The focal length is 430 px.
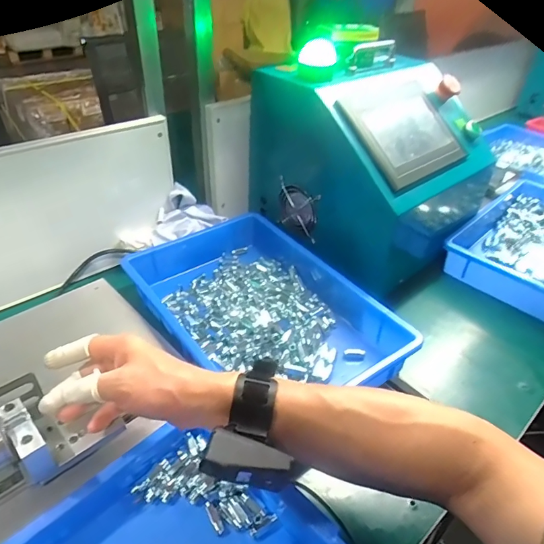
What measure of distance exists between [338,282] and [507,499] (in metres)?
0.34

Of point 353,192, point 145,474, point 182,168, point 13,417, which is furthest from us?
point 182,168

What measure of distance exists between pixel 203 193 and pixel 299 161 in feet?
0.67

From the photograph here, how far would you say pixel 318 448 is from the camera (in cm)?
36.0

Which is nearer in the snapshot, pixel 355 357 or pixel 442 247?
pixel 355 357

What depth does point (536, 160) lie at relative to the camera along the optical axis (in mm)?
1061

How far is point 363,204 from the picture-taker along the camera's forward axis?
0.60m

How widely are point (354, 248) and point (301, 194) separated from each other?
0.386 ft

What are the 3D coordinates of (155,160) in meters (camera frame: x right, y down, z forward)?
(-0.180, -0.172, 0.672)

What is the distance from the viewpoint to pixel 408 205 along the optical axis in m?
0.58

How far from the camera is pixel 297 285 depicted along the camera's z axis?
644 mm

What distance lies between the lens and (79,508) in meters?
0.40

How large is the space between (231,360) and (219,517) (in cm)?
17.6

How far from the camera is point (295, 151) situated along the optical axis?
65.9 centimetres

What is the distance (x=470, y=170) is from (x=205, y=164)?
1.455 ft

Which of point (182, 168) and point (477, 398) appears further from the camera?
point (182, 168)

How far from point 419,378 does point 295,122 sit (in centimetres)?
39.4

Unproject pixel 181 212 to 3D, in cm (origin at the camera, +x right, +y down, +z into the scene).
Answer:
(-15.1, -10.0, 72.6)

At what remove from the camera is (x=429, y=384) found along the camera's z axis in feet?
1.80

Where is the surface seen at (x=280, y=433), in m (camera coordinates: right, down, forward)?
(0.007, 0.136, 0.365)

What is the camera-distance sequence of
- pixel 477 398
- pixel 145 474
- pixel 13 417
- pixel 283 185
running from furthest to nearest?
pixel 283 185 → pixel 477 398 → pixel 145 474 → pixel 13 417

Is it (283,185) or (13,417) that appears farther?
(283,185)

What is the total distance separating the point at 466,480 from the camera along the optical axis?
0.32 metres
